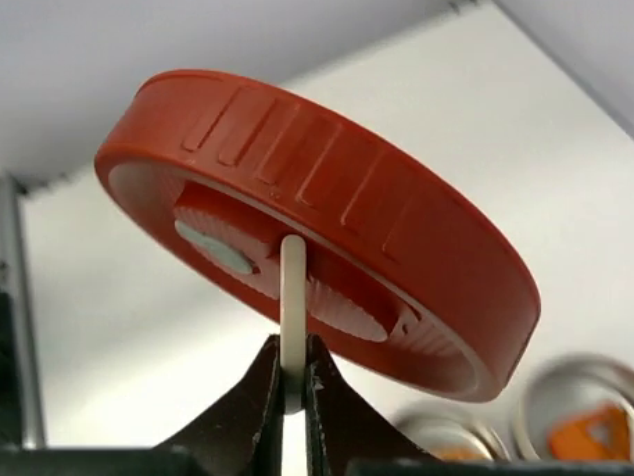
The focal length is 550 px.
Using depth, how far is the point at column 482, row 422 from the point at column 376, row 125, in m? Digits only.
0.360
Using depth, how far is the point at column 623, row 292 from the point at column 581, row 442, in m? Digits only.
0.157
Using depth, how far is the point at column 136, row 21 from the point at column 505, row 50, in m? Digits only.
0.459
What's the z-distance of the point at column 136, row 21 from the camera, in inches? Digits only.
27.1
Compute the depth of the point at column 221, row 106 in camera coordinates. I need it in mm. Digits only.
106
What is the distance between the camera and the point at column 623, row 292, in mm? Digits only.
499
